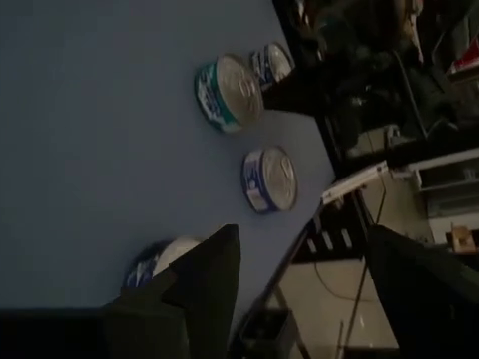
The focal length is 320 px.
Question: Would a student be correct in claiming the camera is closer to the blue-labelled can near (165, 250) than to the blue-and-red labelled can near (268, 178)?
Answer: Yes

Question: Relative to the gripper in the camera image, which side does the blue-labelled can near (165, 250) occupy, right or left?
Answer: Left

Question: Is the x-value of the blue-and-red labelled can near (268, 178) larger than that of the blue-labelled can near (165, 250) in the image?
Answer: Yes

